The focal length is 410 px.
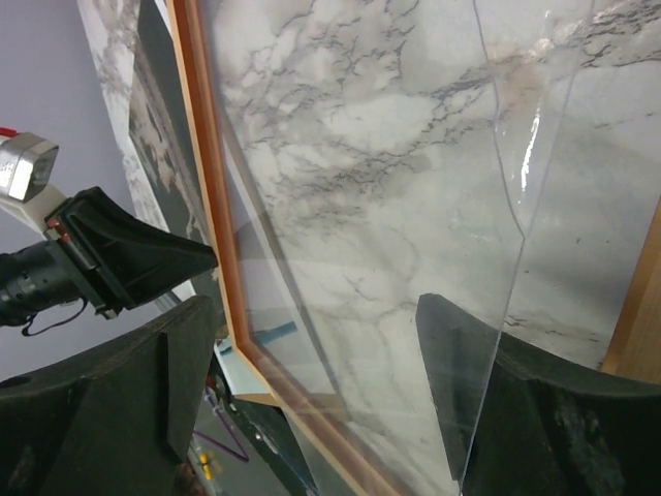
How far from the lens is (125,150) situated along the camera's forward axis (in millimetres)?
659

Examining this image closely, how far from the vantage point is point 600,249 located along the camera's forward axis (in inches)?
5.20

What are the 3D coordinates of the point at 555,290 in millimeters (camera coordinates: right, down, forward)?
(82, 15, 149)

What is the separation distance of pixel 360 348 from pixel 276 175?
5.25 inches

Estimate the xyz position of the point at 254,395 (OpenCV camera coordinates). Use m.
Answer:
(-0.094, 0.172, 0.481)

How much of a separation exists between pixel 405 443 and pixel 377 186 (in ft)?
0.547

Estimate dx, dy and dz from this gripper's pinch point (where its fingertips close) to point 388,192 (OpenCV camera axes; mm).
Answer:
(34, -48, 54)

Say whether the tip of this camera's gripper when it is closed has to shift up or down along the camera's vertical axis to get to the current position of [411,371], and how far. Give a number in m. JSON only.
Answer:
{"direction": "down", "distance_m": 0.050}

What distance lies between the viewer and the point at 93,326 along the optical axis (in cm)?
81.6

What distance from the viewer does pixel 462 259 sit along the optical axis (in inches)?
7.04

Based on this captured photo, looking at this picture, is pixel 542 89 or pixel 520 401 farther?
pixel 542 89

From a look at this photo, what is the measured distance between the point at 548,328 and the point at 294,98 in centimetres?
18.2

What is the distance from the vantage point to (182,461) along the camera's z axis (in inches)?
4.53

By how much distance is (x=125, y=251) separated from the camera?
1.095 feet

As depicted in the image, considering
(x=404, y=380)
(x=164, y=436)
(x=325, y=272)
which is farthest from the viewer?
(x=325, y=272)

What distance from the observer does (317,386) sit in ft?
1.088

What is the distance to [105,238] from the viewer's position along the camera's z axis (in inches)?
12.80

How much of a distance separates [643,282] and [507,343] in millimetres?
57

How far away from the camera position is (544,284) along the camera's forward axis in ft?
0.497

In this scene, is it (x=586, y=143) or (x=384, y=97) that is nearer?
(x=586, y=143)

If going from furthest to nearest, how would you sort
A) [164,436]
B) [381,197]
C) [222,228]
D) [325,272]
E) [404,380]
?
[222,228]
[325,272]
[404,380]
[381,197]
[164,436]

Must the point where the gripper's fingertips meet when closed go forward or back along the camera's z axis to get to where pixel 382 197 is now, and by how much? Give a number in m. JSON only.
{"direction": "forward", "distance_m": 0.059}

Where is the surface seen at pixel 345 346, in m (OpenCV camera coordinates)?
(0.008, 0.067, 0.282)

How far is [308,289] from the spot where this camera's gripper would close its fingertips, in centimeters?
15.3

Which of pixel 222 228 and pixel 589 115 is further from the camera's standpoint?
pixel 222 228

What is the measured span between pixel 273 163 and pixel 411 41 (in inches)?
5.65

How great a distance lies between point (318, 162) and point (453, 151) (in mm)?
98
